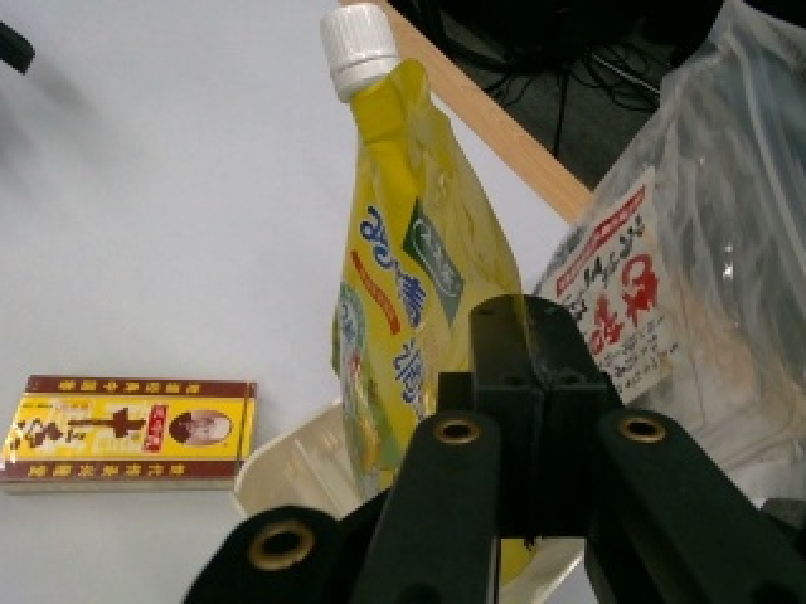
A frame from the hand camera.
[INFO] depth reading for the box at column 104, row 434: 0.295 meters
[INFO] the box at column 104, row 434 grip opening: 0.061 meters
